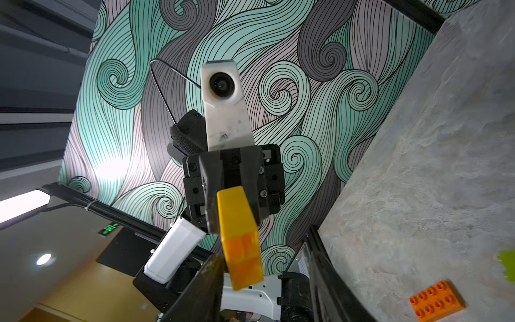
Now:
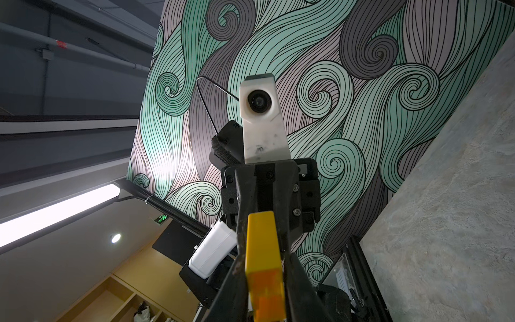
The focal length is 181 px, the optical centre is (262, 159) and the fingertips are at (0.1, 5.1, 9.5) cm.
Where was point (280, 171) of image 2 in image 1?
[245, 153]
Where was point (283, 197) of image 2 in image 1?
[250, 176]
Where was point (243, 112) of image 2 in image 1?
[205, 95]
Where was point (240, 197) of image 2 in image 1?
[207, 179]
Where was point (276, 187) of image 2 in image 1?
[243, 167]
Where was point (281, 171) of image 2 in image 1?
[247, 154]
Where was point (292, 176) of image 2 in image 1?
[258, 158]
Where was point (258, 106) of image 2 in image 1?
[221, 90]
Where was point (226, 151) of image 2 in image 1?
[187, 139]
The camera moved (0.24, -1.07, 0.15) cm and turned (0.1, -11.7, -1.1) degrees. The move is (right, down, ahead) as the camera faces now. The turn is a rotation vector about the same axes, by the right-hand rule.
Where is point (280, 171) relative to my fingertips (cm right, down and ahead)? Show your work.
In image 1: (245, 153)
Lens distortion: small, but non-square pixels can throw off triangulation
Depth by eye: about 16.5 cm
Right of the camera = (x - centre x) * depth / focal length = (280 - 262) * 16.5 / 181 = 1.6 cm
Down from the camera = (y - centre y) * depth / focal length = (171 - 159) * 16.5 / 181 = 1.1 cm
From the fingertips = (right, down, depth) - fingertips = (1.6, 1.1, 16.5) - (0.1, 5.1, 9.5) = (1.5, -4.0, 7.0) cm
Between the fingers? no
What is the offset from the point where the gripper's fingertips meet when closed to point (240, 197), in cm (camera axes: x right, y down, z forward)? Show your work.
In image 1: (207, 179)
Lens distortion: small, but non-square pixels can throw off triangulation
Depth by eye: about 14.5 cm
Right of the camera: about -1.7 cm
Down from the camera: about 2.8 cm
From the fingertips = (right, down, depth) - fingertips = (-1.7, 2.8, 14.5) - (0.1, 5.1, 9.5) = (-1.8, -2.3, 5.0) cm
Between the fingers? no
